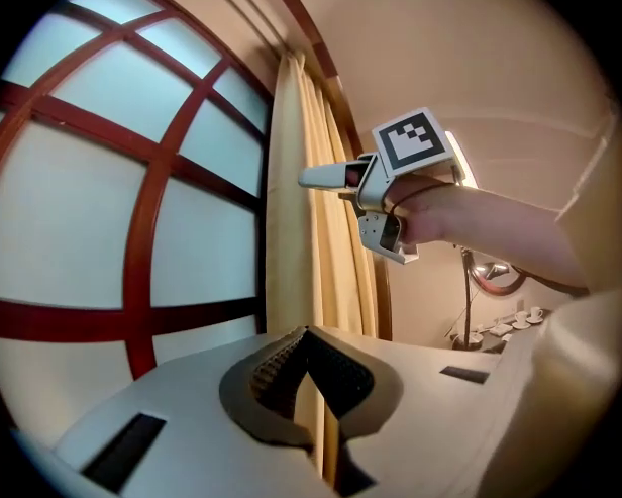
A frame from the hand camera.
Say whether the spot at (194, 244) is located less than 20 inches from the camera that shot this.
Yes
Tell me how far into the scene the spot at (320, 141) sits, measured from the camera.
16.5 inches
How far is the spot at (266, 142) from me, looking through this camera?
18.6 inches
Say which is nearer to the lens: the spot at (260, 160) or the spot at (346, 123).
The spot at (260, 160)
